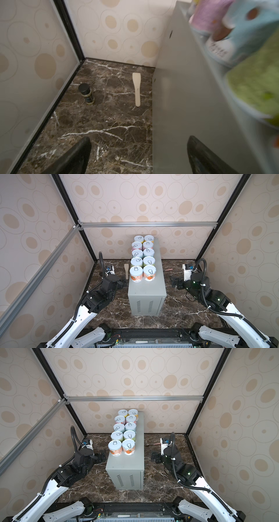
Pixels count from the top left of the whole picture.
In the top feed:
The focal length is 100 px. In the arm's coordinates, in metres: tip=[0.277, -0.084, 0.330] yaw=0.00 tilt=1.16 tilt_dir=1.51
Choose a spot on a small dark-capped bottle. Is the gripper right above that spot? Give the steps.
Small dark-capped bottle: at (86, 93)
Spot straight below the gripper: (124, 165)
Gap right in the image ≈ -0.168 m
Gap up in the image ≈ 0.209 m
Image right, in the arm's axes = (cos(yaw), sin(yaw)) = (cos(0.00), sin(0.00)) = (1.000, 0.000)
Image up, in the arm's axes = (-sin(yaw), cos(yaw)) = (0.000, 1.000)
Move = gap right · image right + gap up · image up = -0.168 · (1.000, 0.000) + 0.209 · (0.000, 1.000) = (-0.168, 0.209) m
New position = tip + move = (0.277, -0.084) + (-0.168, 0.209) = (0.109, 0.125) m
Distance to move = √((-0.168)² + 0.209²) = 0.268 m
Lined up (within 0.02 m)? 0.268 ≥ 0.02, so no
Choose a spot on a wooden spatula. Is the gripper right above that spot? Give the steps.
Wooden spatula: at (136, 88)
Spot straight below the gripper: (124, 165)
Gap right in the image ≈ 0.042 m
Gap up in the image ≈ 0.311 m
Image right, in the arm's axes = (cos(yaw), sin(yaw)) = (cos(0.00), sin(0.00)) = (1.000, 0.000)
Image up, in the arm's axes = (-sin(yaw), cos(yaw)) = (0.000, 1.000)
Move = gap right · image right + gap up · image up = 0.042 · (1.000, 0.000) + 0.311 · (0.000, 1.000) = (0.042, 0.311) m
New position = tip + move = (0.277, -0.084) + (0.042, 0.311) = (0.319, 0.227) m
Distance to move = √(0.042² + 0.311²) = 0.314 m
Lined up (within 0.02 m)? 0.314 ≥ 0.02, so no
